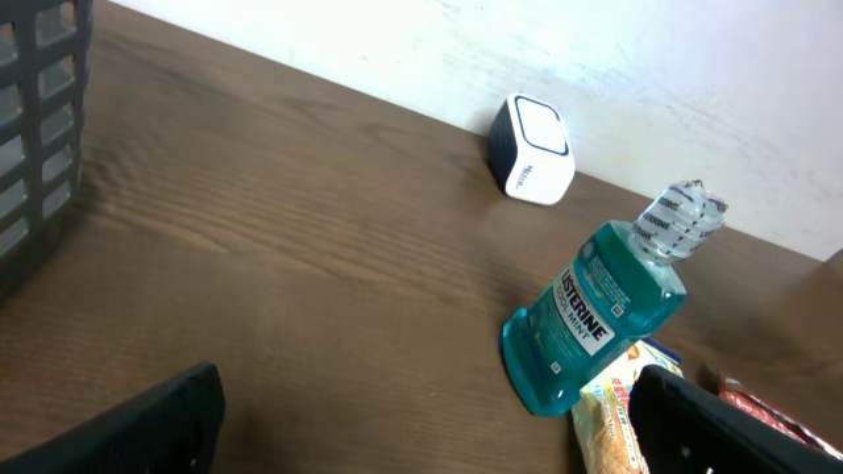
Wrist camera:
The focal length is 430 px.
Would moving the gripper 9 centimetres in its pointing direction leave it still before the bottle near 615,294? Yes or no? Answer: yes
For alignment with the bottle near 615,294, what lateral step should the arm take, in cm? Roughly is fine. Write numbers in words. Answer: right by eleven centimetres
